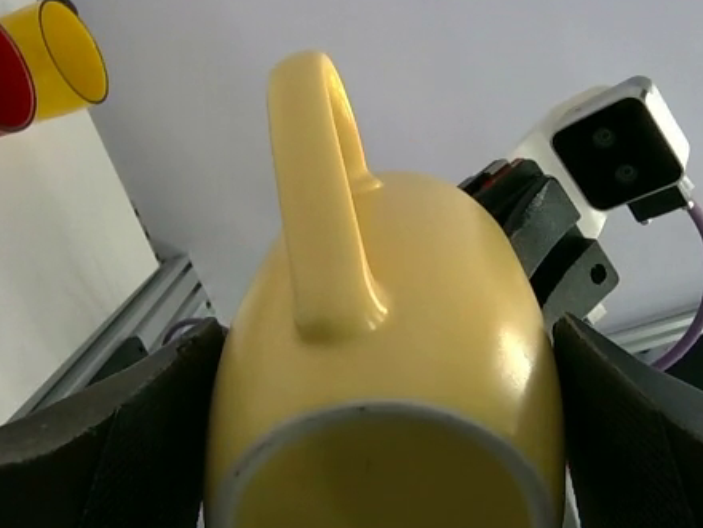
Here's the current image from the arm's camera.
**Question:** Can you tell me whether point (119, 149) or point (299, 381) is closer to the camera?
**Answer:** Point (299, 381)

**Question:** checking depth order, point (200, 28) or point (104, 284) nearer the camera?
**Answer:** Point (104, 284)

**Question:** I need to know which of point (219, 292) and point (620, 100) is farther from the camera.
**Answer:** Point (219, 292)

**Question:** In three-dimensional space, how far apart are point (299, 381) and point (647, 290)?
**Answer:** 84.0cm

